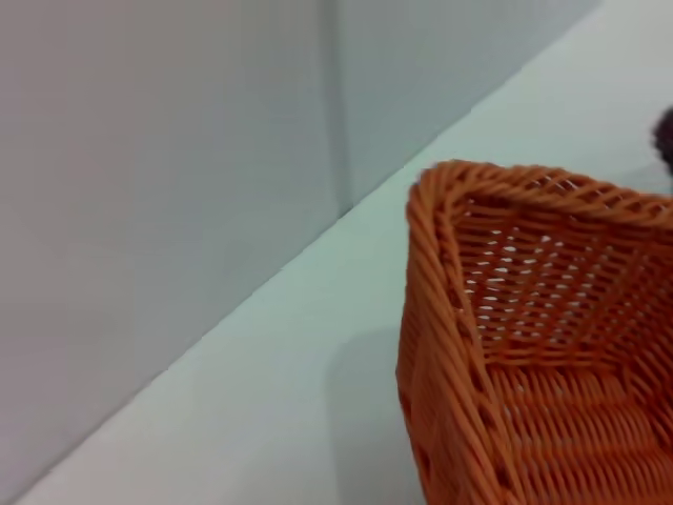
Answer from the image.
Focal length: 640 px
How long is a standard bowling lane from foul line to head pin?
It is 60 feet, or about 18.3 metres, long.
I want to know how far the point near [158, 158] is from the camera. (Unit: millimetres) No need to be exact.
315
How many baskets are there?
One
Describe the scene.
An orange-brown woven basket sits on a pale, smooth surface at the lower right. A plain grey upright panel or wall with a vertical seam fills the upper left. A small part of something dark shows at the right edge.
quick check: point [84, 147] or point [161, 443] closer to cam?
point [84, 147]
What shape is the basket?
Boxy, with rounded corners
